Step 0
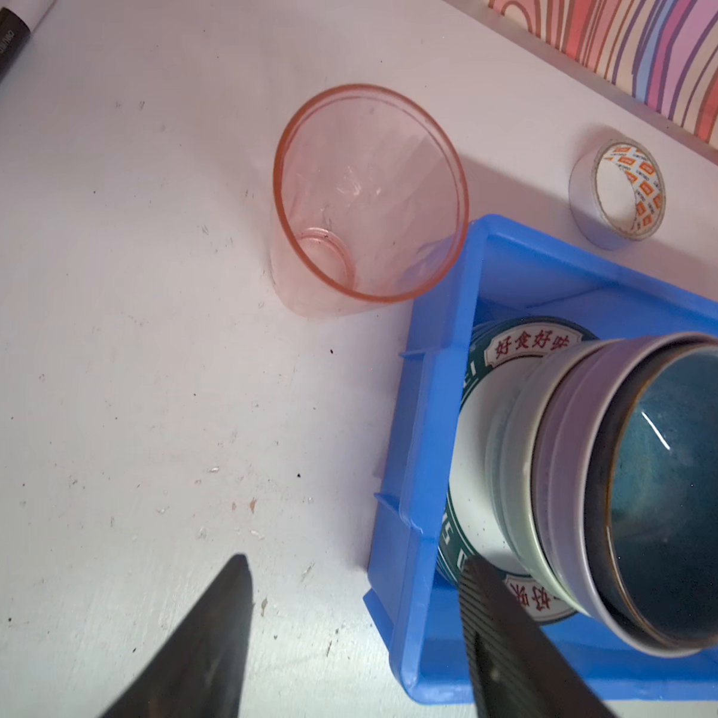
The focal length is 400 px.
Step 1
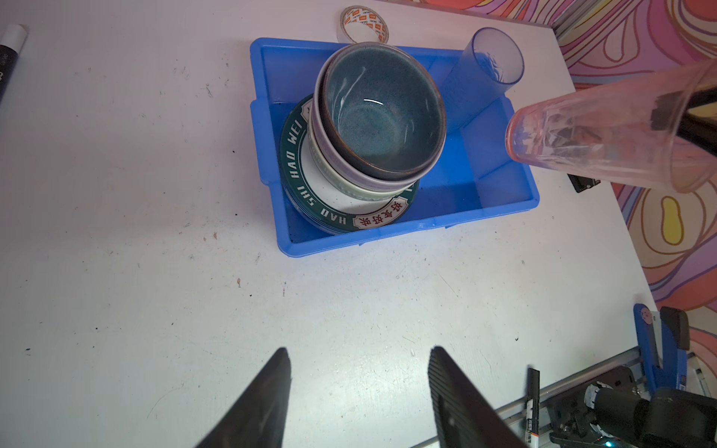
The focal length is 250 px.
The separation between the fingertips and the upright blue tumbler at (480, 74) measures 35.8 cm.
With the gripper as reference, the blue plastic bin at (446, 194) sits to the right.
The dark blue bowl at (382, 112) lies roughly 29.7 cm from the fingertips.
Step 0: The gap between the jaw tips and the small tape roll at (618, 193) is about 43.7 cm.
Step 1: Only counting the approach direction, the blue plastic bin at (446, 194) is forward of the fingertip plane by 33.9 cm.
